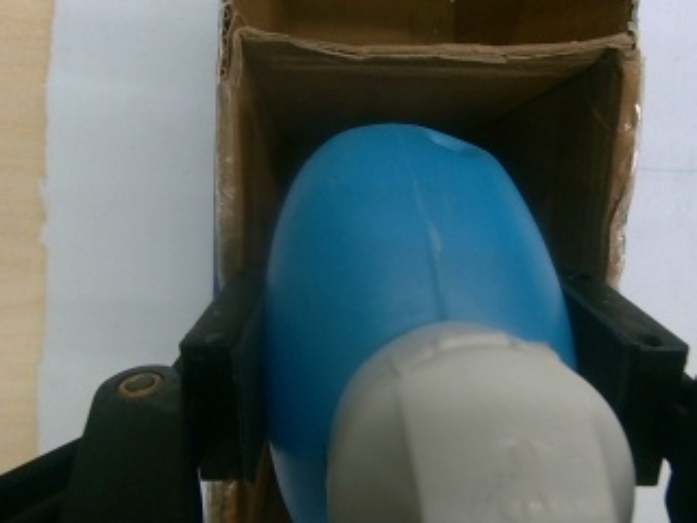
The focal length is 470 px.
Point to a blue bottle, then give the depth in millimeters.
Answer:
[410, 284], 75 millimeters

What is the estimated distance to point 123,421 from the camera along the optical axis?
0.207 ft

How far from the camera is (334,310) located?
7.7 centimetres

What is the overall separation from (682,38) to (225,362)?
0.324 m

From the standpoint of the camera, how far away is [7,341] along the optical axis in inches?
10.66

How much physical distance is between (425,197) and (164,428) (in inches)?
2.16

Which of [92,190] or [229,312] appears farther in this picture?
[92,190]

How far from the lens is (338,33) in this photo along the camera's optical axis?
260mm

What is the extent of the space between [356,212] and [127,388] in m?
0.045

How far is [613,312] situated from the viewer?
0.081 meters

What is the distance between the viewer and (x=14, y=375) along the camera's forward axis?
0.891ft

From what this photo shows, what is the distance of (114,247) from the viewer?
0.271m

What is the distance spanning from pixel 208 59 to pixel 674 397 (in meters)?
0.273

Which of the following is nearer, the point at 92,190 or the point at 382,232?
the point at 382,232

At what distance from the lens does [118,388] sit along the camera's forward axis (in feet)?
0.229

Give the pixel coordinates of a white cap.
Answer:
[478, 432]

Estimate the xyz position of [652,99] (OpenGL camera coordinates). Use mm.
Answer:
(176, 94, -266)

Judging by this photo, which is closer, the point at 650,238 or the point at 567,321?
the point at 567,321

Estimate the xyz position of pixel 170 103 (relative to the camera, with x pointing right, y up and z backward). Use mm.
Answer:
(-100, 89, -270)
